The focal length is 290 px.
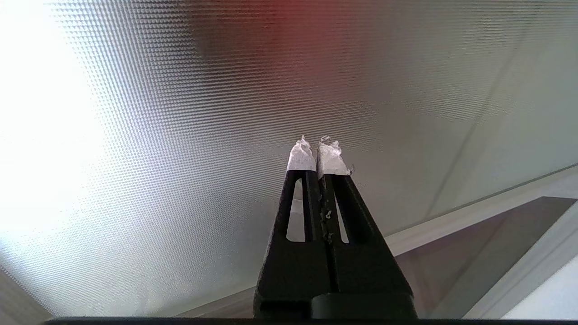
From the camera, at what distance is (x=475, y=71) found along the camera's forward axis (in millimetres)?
286

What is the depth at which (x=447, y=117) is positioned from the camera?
1.039 ft

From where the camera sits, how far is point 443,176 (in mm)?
378

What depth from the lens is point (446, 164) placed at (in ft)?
1.194

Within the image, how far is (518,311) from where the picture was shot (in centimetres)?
51.6

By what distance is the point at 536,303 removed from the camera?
0.493 metres

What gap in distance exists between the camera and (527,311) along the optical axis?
1.657 feet

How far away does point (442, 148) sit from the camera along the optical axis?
0.346 metres

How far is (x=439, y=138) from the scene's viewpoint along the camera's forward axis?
0.336 metres

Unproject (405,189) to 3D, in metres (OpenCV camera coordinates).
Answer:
(0.149, 0.033, 0.377)
